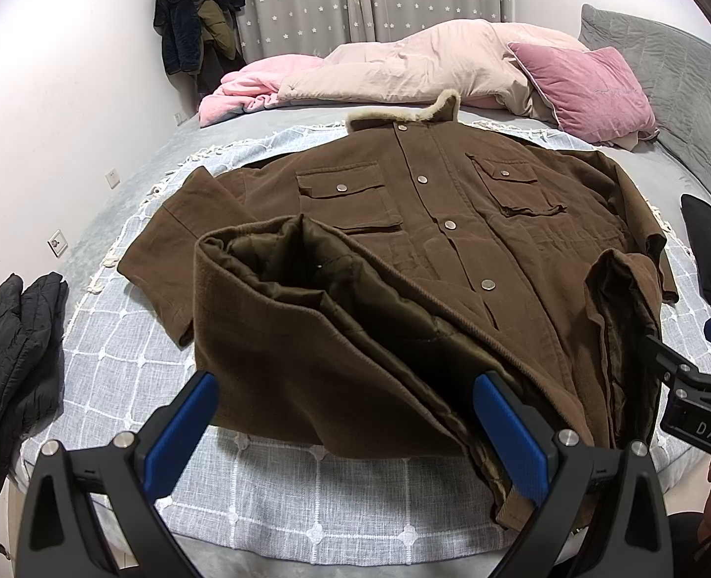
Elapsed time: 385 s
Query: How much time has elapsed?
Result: 385 seconds
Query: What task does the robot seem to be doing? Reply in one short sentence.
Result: It seems to be folding a garment laid out on a bed.
Query: How far are the checked blanket at pixel [277, 515] and the jacket at pixel [421, 235] from each other?
Result: About 29.9 centimetres
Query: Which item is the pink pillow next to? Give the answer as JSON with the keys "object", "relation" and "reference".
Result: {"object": "pink pillow", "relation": "next to", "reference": "rumpled pale pink bedding"}
Query: Let me know the depth of the spot at [377, 485].
Result: About 17.8 centimetres
Query: Please compare the jacket at pixel [421, 235] and the checked blanket at pixel [277, 515] and say which is nearer to the camera.
Result: The checked blanket
Query: depth of the spot at [112, 414]
Result: About 20.8 centimetres
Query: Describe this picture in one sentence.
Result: Black grippers with blue pads are at the near edge of a bed where a brown coat with a fuzzy collar lies partly folded on a light cloth, with pink bedding behind it.
